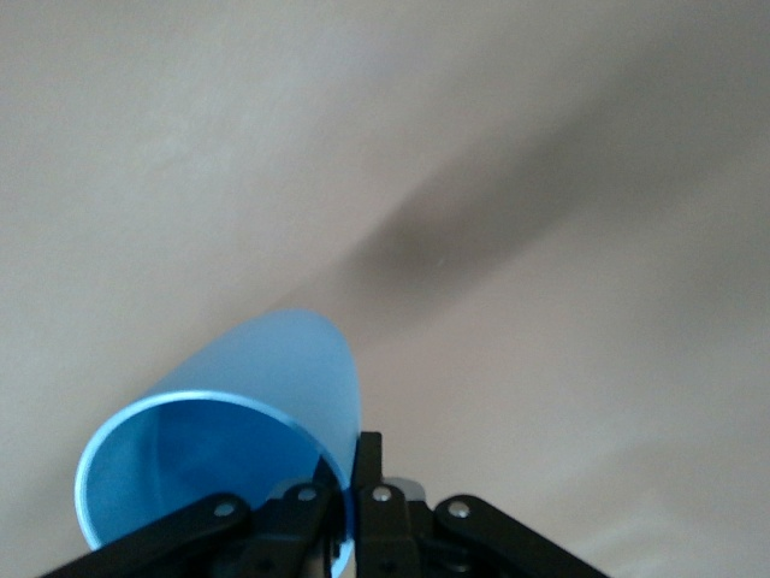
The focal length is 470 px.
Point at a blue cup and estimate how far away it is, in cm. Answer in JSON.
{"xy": [244, 418], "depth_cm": 19.5}
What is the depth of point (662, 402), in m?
0.410
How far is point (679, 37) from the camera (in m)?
0.297
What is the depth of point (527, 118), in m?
0.316
